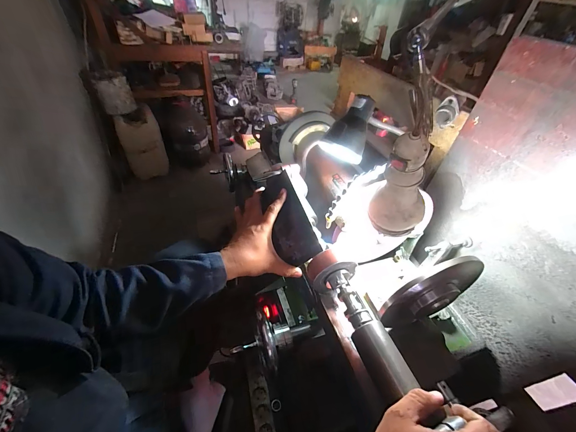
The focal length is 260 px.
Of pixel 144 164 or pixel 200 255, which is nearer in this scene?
pixel 200 255

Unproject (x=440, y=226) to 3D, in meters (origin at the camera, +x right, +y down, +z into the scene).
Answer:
(0.402, 0.028, 0.677)

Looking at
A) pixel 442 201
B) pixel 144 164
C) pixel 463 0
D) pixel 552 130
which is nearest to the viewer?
pixel 463 0

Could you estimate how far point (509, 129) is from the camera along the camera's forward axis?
0.50 metres

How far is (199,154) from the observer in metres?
1.75

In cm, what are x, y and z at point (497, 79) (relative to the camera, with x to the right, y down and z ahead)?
(41.2, -26.9, 50.5)

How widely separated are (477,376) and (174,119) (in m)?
1.93

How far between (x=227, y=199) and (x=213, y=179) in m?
0.19

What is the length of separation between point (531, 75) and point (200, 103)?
71.09 inches

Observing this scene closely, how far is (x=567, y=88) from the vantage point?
413mm

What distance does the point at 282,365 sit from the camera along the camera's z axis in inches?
31.55

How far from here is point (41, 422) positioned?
0.23 metres

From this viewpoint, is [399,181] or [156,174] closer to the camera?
[399,181]

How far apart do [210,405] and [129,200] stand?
1.34 metres

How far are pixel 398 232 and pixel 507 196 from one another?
336mm

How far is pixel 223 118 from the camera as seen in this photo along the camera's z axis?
228.8cm

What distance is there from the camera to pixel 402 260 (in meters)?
0.60

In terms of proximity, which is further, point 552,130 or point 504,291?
point 504,291

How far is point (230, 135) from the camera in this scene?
6.890 feet

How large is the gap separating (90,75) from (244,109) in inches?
43.47

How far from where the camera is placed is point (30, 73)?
88.0 cm

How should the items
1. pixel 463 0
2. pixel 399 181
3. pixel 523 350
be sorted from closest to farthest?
pixel 399 181 < pixel 463 0 < pixel 523 350

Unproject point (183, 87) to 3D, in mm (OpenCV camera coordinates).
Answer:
(-683, -841, 1674)
